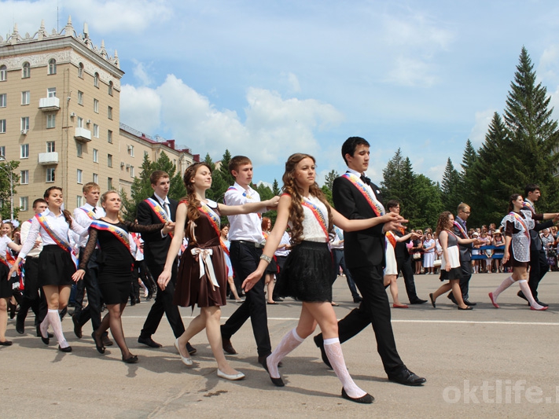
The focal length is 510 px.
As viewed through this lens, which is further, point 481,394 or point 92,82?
point 92,82

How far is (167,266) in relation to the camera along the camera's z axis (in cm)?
472

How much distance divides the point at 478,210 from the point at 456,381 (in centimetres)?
5711

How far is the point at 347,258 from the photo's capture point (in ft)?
15.2

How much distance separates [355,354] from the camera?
223 inches

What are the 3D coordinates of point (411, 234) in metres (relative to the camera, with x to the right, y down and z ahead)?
(1.96, 0.37, 7.60)

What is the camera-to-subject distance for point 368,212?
469 cm

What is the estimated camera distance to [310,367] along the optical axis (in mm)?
5152

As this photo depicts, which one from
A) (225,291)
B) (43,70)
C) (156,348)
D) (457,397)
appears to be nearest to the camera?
(457,397)

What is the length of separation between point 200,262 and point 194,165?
1.11m

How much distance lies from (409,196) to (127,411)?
7784 centimetres

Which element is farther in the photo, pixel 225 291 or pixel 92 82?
pixel 92 82

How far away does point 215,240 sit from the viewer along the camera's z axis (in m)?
5.06

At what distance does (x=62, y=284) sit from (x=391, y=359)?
14.0 ft

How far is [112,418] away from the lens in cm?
375

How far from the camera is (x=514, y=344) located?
5.93 meters

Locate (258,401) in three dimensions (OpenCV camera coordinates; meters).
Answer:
(-0.17, 1.51, 4.04)

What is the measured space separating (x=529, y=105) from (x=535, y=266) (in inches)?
1964

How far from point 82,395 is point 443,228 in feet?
24.7

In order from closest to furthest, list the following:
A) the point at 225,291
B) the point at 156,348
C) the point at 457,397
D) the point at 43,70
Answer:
the point at 457,397, the point at 225,291, the point at 156,348, the point at 43,70

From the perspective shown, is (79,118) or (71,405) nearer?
(71,405)

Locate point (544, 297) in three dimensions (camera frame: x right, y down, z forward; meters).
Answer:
(5.50, 1.83, 10.59)

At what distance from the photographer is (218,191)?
68.5m
